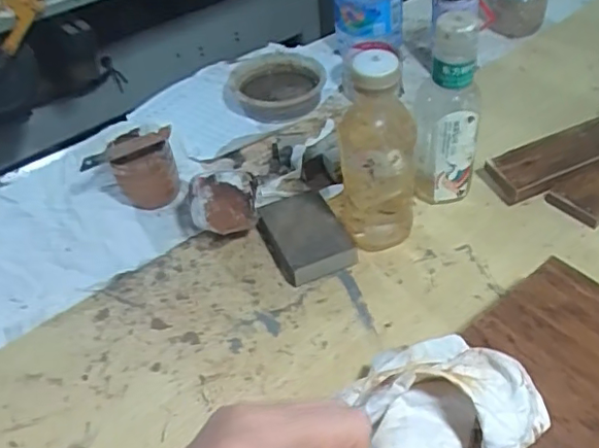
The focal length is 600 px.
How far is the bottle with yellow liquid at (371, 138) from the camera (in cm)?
56.1
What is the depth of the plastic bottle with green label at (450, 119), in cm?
60.6
